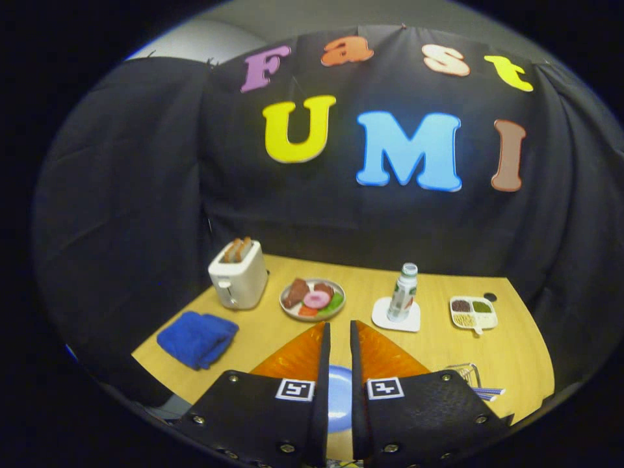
**Question:** Does point (220, 136) fall at a range of less than 50 centimetres from the camera?
**Answer:** No

**Question:** How much deeper does point (205, 160) sit in the image than point (444, 128)? Tell me briefly.
**Answer:** Roughly 41.9 centimetres.

**Question:** Please compare point (466, 149) and point (190, 194) and say which is nearer to the camera. Tell me briefly.
**Answer:** Point (466, 149) sits closer.

**Question:** How distant is point (444, 128) from point (466, 149)? Tell me briefly.
**Answer:** That's roughly 10.3 centimetres.

